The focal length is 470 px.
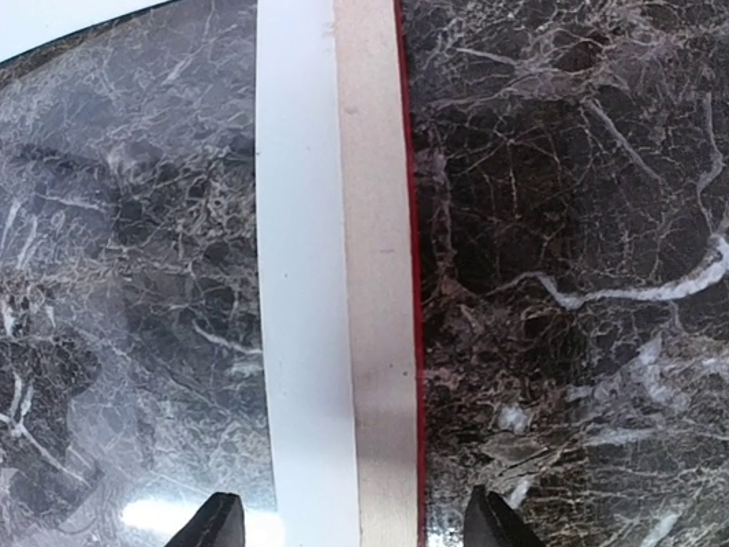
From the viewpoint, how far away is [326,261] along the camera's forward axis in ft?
0.431

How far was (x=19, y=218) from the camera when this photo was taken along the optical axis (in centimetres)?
15.7

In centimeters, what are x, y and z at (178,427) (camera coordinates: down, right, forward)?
(5.1, -6.2, 14.2)

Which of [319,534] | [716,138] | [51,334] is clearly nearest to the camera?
[716,138]

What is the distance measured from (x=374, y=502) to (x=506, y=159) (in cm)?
10.6

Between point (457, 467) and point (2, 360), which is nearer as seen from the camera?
point (457, 467)

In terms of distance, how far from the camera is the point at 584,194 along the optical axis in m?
0.118

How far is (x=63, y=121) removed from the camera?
5.96 inches

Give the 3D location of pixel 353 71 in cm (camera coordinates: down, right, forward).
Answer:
(-5.9, -0.3, 12.9)

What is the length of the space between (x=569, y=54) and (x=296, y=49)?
0.269 feet

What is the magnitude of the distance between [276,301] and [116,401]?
0.074 m

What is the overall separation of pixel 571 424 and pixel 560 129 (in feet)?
0.271

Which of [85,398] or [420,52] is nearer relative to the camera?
[420,52]

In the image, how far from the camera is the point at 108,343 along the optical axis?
147mm

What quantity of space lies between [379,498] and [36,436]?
0.483ft

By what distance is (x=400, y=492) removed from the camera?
0.128m

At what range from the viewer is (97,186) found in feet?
0.484

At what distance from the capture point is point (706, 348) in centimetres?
11.1

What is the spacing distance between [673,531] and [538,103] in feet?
0.456

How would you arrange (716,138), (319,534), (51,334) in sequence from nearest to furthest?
(716,138) < (319,534) < (51,334)

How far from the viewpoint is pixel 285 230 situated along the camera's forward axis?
0.134m

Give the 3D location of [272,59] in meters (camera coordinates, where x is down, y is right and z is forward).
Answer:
(-0.067, -0.028, 0.134)

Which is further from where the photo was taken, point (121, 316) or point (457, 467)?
point (121, 316)
